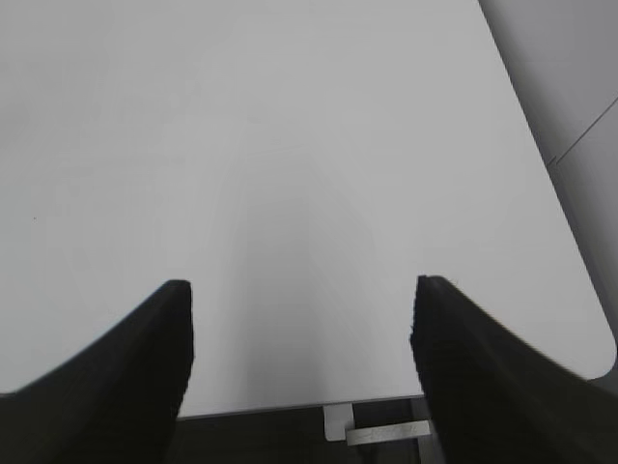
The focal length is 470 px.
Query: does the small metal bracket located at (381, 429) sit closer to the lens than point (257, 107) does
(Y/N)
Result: N
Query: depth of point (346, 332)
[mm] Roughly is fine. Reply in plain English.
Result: Close to 355 millimetres.
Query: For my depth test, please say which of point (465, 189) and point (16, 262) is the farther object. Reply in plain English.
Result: I think point (465, 189).
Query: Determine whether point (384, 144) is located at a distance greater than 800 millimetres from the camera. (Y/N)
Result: N
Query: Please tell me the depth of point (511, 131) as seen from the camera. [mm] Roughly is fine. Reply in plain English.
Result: 465 millimetres or so.
